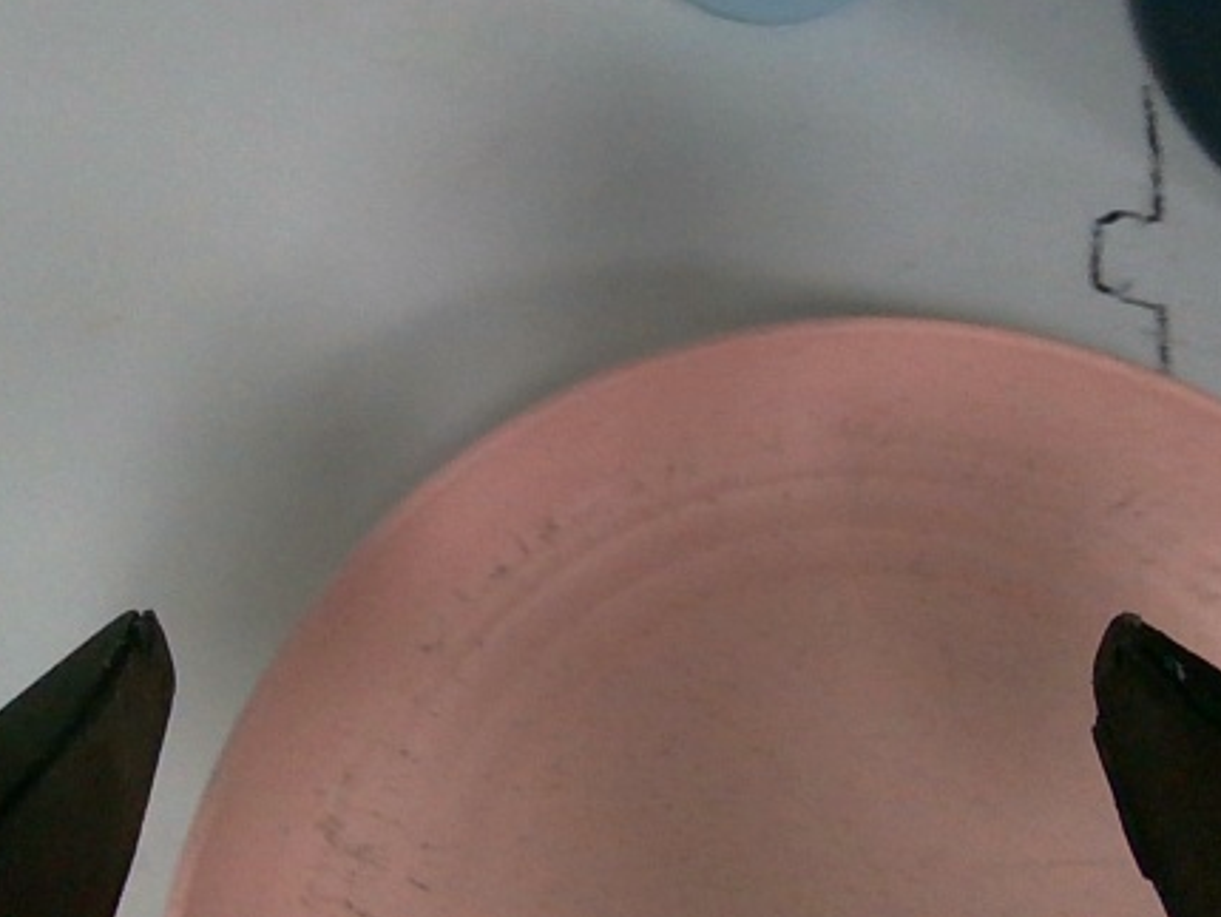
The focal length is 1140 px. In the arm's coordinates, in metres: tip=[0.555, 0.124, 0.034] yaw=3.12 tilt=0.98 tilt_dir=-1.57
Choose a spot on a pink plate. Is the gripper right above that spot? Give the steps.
Pink plate: at (671, 736)
Where the gripper would land: (562, 770)
Gap right in the image ≈ 0.019 m
Gap up in the image ≈ 0.005 m
Image right, in the arm's axes = (cos(yaw), sin(yaw)) = (cos(3.12), sin(3.12)) = (-1.000, 0.022)
Image up, in the arm's axes = (-sin(yaw), cos(yaw)) = (-0.022, -1.000)
Move = gap right · image right + gap up · image up = 0.019 · (-1.000, 0.022) + 0.005 · (-0.022, -1.000) = (-0.019, -0.005) m
Goal = tip + move = (0.555, 0.124) + (-0.019, -0.005) = (0.536, 0.119) m
Length of the move = √((-0.019)² + (-0.005)²) = 0.01965 m
Lined up (within 0.02 m)? 0.01965 < 0.02, so yes
